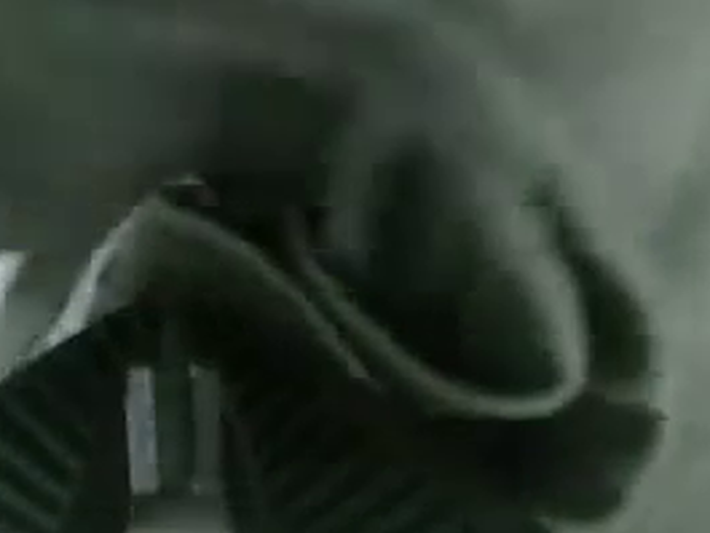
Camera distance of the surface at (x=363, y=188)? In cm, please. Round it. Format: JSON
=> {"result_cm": 13}
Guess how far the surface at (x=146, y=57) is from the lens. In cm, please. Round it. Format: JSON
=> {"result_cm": 12}
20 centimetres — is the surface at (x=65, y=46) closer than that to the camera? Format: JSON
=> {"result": true}
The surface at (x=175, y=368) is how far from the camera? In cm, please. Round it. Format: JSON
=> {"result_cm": 12}
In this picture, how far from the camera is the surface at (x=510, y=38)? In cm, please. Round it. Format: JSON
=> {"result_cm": 12}
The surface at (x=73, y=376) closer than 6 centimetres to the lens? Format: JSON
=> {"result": false}
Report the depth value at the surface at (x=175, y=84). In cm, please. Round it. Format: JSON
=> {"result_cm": 12}
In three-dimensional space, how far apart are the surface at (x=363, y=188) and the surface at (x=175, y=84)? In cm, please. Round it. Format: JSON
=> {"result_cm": 2}
